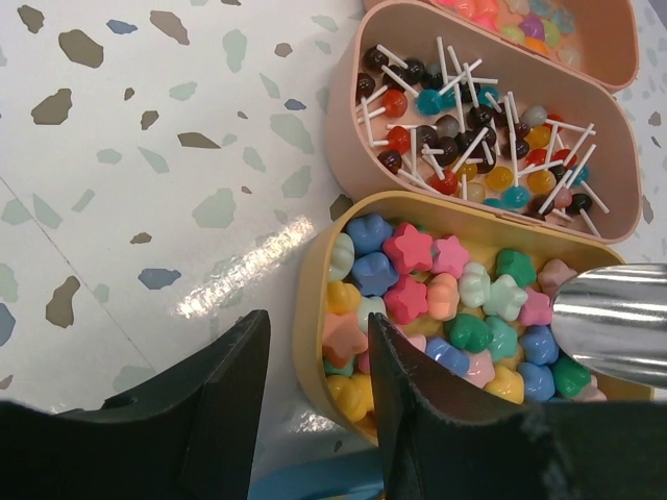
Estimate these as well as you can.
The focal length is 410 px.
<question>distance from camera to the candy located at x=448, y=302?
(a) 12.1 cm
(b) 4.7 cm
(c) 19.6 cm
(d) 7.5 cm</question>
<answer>(c) 19.6 cm</answer>
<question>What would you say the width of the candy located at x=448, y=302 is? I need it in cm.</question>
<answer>1.6 cm</answer>
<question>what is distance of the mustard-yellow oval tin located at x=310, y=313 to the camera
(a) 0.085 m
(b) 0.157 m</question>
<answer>(b) 0.157 m</answer>
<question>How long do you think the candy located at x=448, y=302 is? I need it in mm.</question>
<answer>23 mm</answer>
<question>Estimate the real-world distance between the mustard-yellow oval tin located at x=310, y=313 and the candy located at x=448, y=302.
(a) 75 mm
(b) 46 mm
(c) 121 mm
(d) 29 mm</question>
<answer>(a) 75 mm</answer>
